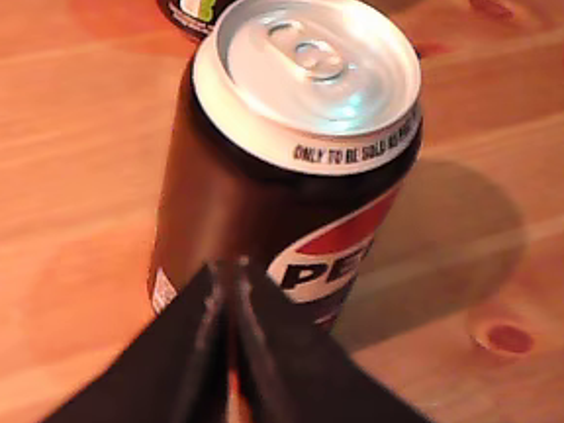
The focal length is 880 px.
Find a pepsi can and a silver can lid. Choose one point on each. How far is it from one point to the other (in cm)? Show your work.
Pepsi can: pixel (296, 128), depth ≈ 20.9 cm
Silver can lid: pixel (306, 69), depth ≈ 22.2 cm
Difference in the image plane ≈ 1.5 cm
Depth difference = 22.2 - 20.9 = 1.3 cm
Straight-line distance = √(difference in the image plane² + depth difference²) = √(1.5² + 1.3²) = 2.0 cm
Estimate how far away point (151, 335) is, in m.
0.106
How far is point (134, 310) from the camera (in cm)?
29.7
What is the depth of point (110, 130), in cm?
35.0
